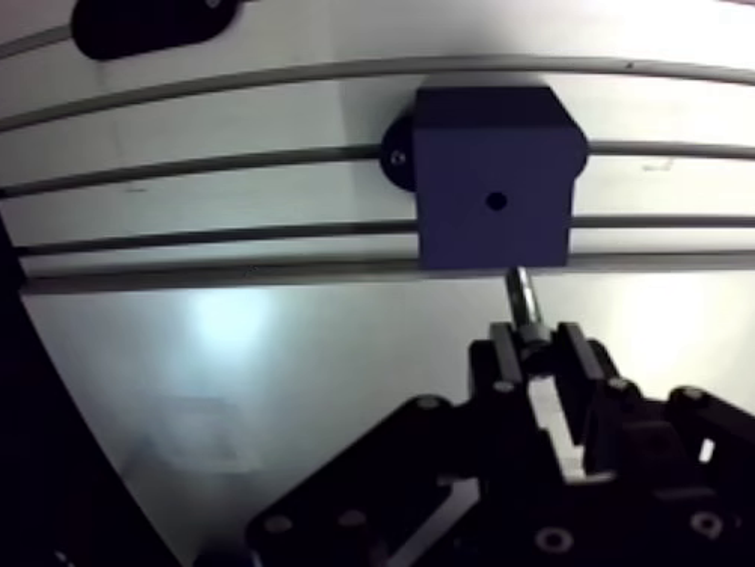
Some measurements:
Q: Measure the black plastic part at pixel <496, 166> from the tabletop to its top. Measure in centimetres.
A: I'd say 6.9 cm.
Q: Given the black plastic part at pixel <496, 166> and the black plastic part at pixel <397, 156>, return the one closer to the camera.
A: The black plastic part at pixel <496, 166> is nearer the lens.
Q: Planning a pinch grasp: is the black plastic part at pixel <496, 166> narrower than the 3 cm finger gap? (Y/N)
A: N
